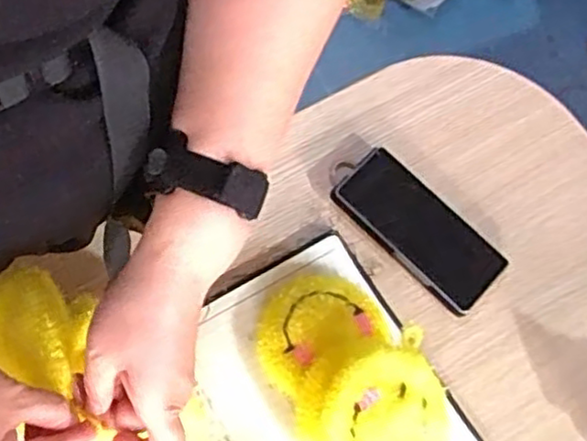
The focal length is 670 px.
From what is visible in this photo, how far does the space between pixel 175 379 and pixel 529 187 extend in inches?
18.78

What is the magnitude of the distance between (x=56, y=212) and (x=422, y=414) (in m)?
0.331

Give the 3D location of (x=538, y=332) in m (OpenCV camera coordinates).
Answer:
(0.213, 0.103, 0.690)

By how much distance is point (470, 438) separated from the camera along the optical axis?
0.629 meters

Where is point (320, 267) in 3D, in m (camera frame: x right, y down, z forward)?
(0.018, 0.042, 0.628)

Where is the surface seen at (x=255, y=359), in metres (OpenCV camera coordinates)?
(-0.038, 0.122, 0.596)

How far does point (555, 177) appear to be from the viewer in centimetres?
75.2

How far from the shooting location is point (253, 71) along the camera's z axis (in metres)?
0.366

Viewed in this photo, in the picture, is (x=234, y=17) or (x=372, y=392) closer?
(x=234, y=17)

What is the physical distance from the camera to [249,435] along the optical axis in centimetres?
57.7

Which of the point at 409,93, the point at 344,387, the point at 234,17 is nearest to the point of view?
the point at 234,17

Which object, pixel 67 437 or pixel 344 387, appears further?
pixel 344 387

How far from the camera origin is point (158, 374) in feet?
1.202

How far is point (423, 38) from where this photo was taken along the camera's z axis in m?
1.728

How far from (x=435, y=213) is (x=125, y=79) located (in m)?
0.411

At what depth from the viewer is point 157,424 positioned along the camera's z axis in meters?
0.373

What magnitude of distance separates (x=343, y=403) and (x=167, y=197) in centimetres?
24.6

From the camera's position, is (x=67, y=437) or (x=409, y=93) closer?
(x=67, y=437)

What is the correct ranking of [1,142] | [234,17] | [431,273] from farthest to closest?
[431,273]
[234,17]
[1,142]

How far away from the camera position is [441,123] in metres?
0.745

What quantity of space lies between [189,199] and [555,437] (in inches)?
17.88

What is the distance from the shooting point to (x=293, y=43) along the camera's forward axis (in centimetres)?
37.1

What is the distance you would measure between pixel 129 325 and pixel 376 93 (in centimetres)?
47.3
